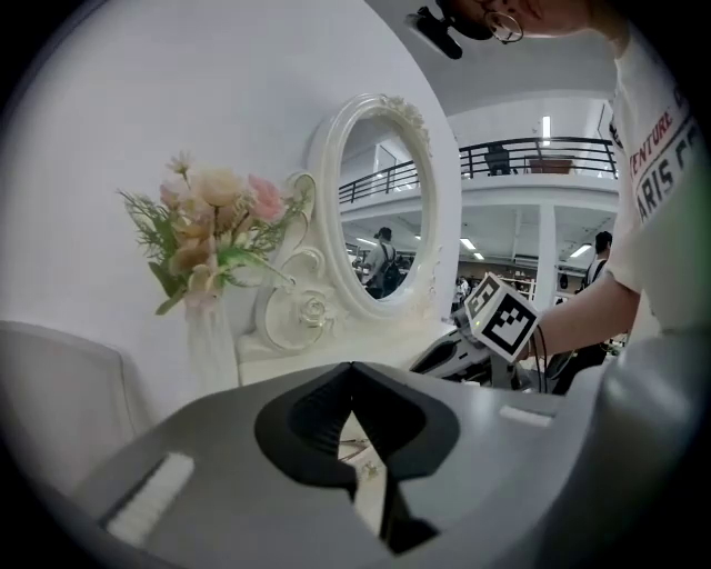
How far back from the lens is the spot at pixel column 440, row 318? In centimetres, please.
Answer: 77.3
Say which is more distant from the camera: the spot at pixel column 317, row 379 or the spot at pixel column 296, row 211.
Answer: spot at pixel column 296, row 211
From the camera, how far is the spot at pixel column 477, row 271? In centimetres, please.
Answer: 481.8
